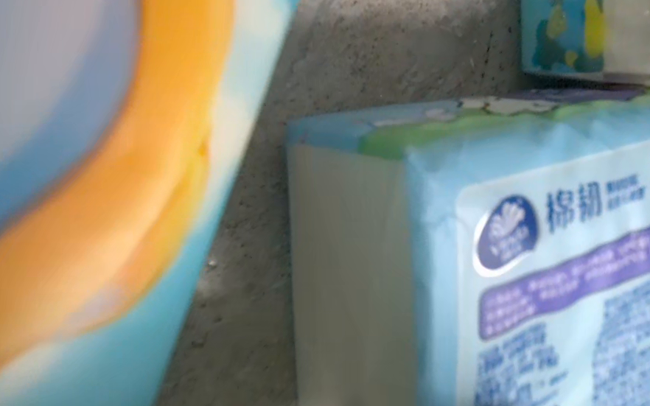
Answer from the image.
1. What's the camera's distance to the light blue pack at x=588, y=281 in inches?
3.6
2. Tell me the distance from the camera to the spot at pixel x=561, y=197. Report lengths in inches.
3.4
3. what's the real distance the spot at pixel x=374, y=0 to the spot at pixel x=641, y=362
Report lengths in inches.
4.0
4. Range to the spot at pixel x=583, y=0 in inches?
4.7
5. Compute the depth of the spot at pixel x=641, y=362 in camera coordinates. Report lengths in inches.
4.1
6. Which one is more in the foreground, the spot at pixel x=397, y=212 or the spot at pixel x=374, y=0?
spot at pixel x=397, y=212
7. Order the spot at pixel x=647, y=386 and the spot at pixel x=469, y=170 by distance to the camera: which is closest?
spot at pixel x=469, y=170
